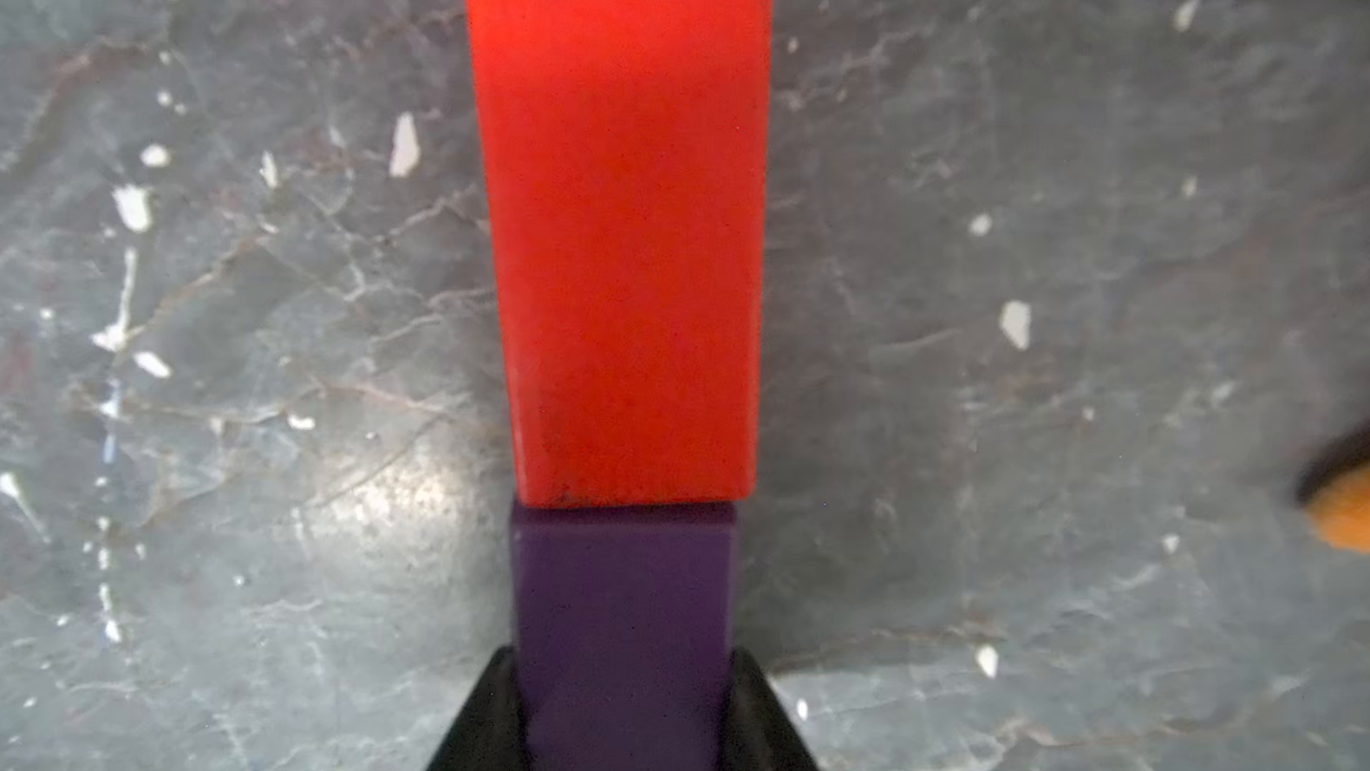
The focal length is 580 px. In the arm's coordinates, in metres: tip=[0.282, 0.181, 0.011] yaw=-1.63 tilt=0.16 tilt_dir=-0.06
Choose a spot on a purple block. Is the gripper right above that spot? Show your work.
Purple block: at (618, 572)
Where the gripper would land: (639, 673)
Offset right in the image ≈ -0.003 m
Offset up in the image ≈ 0.028 m
Image right, in the arm's axes = (cos(yaw), sin(yaw)) = (cos(-1.63), sin(-1.63)) = (-0.059, -0.998)
Image up, in the arm's axes = (-sin(yaw), cos(yaw)) = (0.998, -0.059)
Move = offset right · image right + offset up · image up = -0.003 · (-0.059, -0.998) + 0.028 · (0.998, -0.059) = (0.028, 0.001) m
New position = tip + move = (0.282, 0.181) + (0.028, 0.001) = (0.310, 0.182) m
Length of the move = √(0.028² + 0.001²) = 0.028 m
Lined up (within 0.02 m)? 0.028 ≥ 0.02, so no
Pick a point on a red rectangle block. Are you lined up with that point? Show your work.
Red rectangle block: at (629, 345)
Where the gripper would land: (639, 673)
Offset right in the image ≈ -0.001 m
Offset up in the image ≈ 0.056 m
Image right, in the arm's axes = (cos(yaw), sin(yaw)) = (cos(-1.63), sin(-1.63)) = (-0.059, -0.998)
Image up, in the arm's axes = (-sin(yaw), cos(yaw)) = (0.998, -0.059)
Move = offset right · image right + offset up · image up = -0.001 · (-0.059, -0.998) + 0.056 · (0.998, -0.059) = (0.056, -0.002) m
New position = tip + move = (0.282, 0.181) + (0.056, -0.002) = (0.338, 0.179) m
Length of the move = √(0.056² + (-0.002)²) = 0.056 m
Lined up (within 0.02 m)? 0.056 ≥ 0.02, so no
